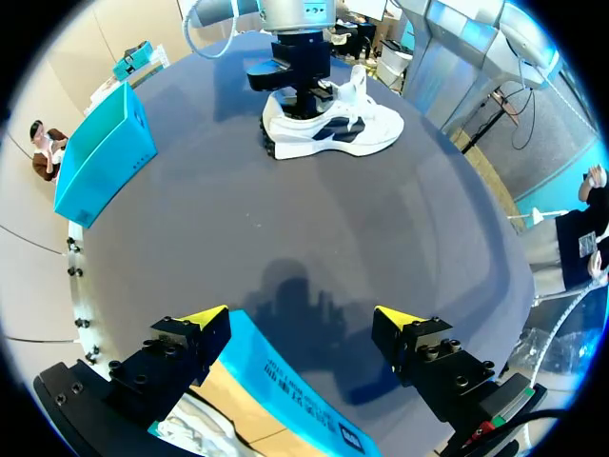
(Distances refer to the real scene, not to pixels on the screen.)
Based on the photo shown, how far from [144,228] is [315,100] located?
39.8 cm

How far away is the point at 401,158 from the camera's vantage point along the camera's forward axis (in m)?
0.373

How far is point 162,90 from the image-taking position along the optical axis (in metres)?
0.456

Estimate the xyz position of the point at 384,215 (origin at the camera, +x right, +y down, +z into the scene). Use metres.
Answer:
(0.144, -0.030, 0.334)

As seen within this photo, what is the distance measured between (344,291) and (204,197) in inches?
11.54

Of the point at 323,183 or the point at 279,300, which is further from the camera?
the point at 323,183

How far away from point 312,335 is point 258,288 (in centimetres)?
10.9

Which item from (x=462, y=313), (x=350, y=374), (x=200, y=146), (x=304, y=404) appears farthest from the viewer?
(x=200, y=146)

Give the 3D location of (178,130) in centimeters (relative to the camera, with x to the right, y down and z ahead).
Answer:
(-31.2, -25.5, 38.6)

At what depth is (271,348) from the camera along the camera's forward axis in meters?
0.258

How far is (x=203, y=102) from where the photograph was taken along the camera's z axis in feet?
1.367

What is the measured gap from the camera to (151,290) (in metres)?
0.281

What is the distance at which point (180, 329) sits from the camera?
0.064 m

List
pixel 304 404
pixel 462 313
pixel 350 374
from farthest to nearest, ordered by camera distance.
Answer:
pixel 462 313 > pixel 350 374 > pixel 304 404

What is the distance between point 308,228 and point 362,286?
0.409 ft

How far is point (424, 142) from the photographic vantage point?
1.294ft

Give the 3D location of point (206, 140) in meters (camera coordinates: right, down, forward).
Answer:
(-0.214, -0.204, 0.374)

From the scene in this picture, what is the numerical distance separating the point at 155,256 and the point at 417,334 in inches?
15.64

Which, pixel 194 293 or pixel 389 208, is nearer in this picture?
pixel 194 293

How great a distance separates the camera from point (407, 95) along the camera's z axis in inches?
26.90

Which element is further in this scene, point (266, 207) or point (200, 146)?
point (200, 146)

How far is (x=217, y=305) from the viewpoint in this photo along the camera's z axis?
28.4cm

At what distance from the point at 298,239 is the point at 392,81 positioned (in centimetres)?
211.4
